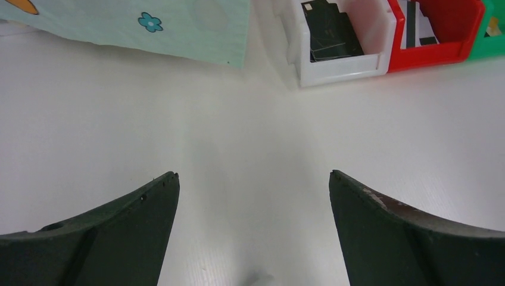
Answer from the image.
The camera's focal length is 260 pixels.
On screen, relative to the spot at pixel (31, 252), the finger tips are higher.
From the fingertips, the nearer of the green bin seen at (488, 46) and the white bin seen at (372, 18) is the white bin.
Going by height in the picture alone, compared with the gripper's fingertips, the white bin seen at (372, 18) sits higher.
